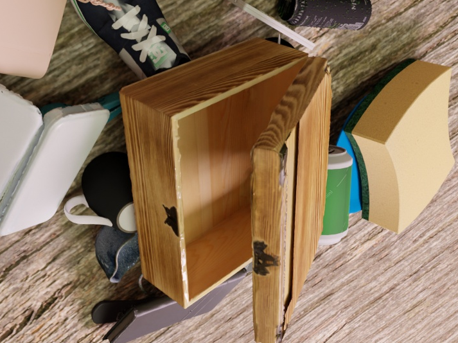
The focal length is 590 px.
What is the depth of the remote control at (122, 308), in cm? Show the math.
Opposite edges: (92, 309), (154, 298)
Real size across the line of sight ≈ 10.3 cm
Size in pixels = sqrt((154 - 92)^2 + (309 - 298)^2) = 63 px
Distance = focal length * real size / size in pixels = 590 * 10.3 / 63 = 96.5 cm
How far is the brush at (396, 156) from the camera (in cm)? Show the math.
Opposite edges: (393, 68), (400, 232)
Real size across the line of sight ≈ 27.8 cm
Size in pixels = sqrt((400 - 393)^2 + (232 - 68)^2) = 164 px
Distance = focal length * real size / size in pixels = 590 * 27.8 / 164 = 100.0 cm
